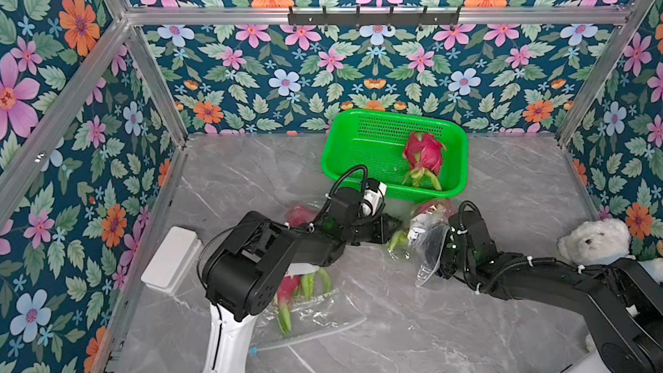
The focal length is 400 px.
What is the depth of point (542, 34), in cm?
100.1
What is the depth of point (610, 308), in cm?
47.2
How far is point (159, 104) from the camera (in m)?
1.138
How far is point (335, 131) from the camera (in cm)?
114.1
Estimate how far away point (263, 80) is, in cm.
111.1
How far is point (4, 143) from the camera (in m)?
0.653
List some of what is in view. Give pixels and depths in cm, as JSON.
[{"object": "black hook rail", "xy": [389, 19], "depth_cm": 93.2}]
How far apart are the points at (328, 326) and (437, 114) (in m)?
0.687
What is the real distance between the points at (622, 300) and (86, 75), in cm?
98.9
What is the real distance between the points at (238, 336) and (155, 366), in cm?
36.7
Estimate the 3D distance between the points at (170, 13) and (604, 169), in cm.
117.6
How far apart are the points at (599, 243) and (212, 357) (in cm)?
80.5
